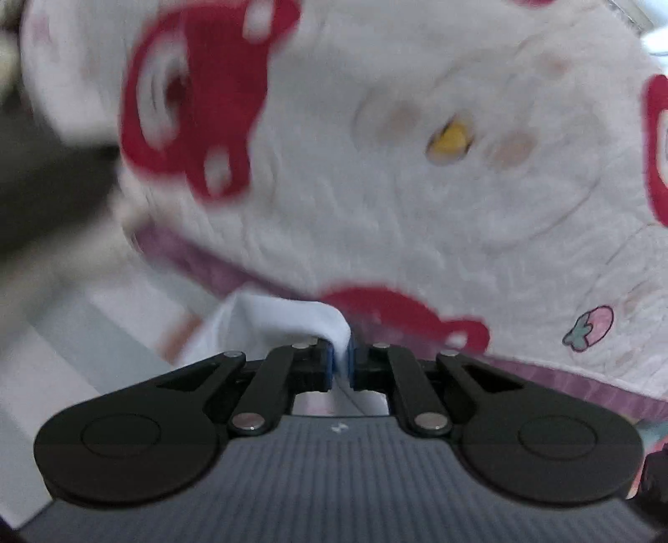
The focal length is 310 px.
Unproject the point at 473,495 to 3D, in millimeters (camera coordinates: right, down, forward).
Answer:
(23, 40, 38)

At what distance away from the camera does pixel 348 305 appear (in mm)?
313

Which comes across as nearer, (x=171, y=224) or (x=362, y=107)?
(x=362, y=107)

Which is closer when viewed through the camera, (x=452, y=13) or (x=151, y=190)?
(x=452, y=13)

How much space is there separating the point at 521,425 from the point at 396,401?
0.106 feet

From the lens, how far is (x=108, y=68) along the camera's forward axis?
0.828 ft

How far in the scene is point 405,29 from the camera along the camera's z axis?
20.2 cm

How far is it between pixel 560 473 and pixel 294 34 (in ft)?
1.005

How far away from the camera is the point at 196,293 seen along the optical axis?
28.1 cm

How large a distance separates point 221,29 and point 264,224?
20.4cm

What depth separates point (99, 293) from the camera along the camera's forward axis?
0.214 m

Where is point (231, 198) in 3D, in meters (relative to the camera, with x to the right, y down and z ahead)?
(-0.107, -0.061, 0.294)

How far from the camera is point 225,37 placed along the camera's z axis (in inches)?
8.81

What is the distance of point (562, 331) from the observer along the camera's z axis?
282 mm

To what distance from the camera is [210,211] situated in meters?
0.298

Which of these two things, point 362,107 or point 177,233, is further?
point 177,233

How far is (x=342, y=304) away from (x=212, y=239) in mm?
151

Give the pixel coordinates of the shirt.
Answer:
[288,319]
